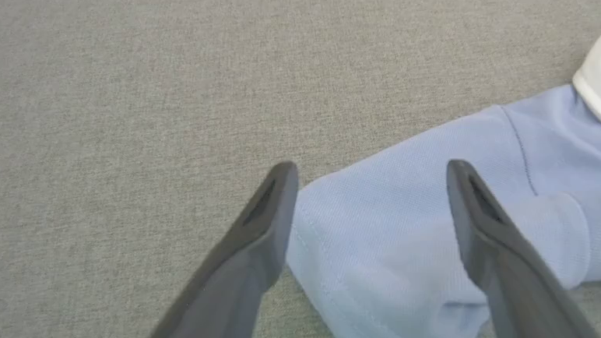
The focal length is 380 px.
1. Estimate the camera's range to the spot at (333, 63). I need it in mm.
roughly 223 mm
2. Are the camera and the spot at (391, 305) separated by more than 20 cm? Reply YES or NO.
NO
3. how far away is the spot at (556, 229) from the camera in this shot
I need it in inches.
roughly 5.3 in
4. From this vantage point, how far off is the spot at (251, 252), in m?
roughly 0.080 m
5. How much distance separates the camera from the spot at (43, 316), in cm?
roughly 18.1 cm
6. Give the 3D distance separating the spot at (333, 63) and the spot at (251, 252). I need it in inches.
roughly 6.6 in
